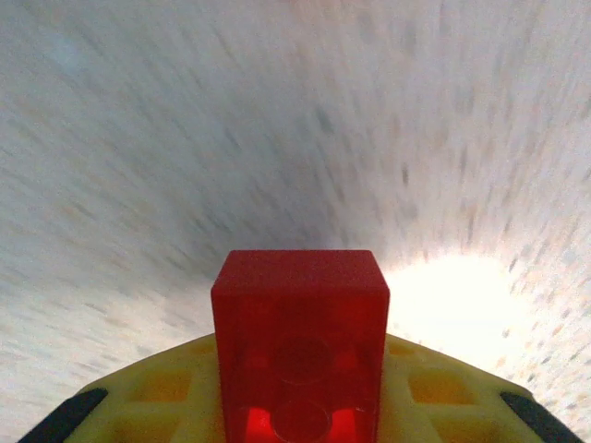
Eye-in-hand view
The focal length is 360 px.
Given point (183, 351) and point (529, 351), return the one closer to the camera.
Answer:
point (183, 351)
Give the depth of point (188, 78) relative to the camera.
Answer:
99 mm
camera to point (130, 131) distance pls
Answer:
102 mm
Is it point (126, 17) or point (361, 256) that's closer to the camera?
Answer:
point (361, 256)
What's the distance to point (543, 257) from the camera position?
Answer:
116 mm
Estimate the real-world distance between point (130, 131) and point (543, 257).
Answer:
134 mm
